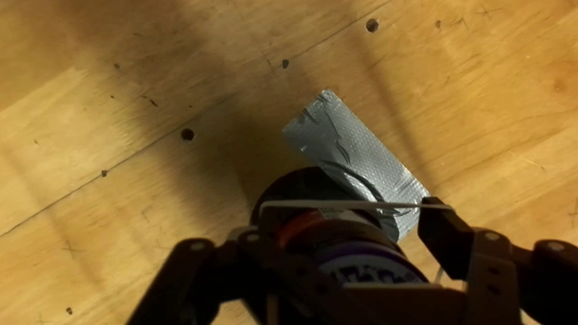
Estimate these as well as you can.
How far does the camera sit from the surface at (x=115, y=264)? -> 25.7 cm
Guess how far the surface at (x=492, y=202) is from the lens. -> 26.1 cm
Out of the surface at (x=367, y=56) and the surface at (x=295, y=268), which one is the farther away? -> The surface at (x=367, y=56)
